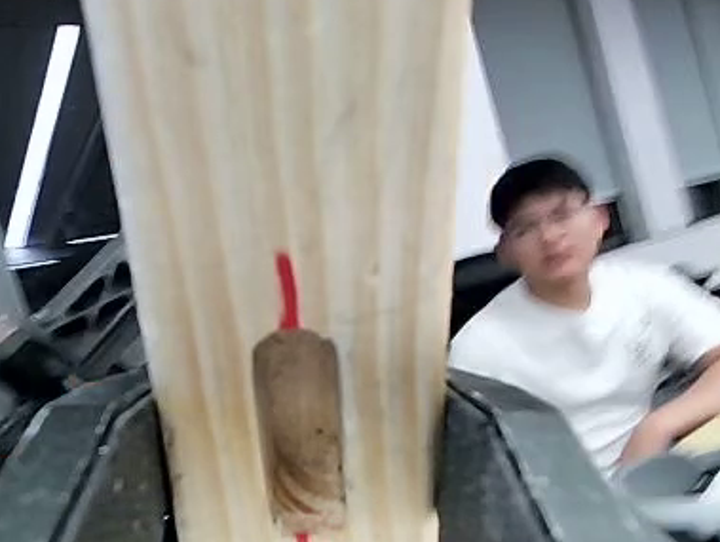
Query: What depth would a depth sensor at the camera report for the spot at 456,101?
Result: 7.3 cm
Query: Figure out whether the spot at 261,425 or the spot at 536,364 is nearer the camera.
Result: the spot at 261,425
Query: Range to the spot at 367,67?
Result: 7.0 cm
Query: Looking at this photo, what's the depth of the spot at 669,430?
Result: 107.3 cm
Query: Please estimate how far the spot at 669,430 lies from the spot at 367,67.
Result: 118.8 cm
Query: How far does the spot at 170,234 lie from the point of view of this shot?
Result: 7.1 cm
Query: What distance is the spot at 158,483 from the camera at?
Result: 7.9 cm
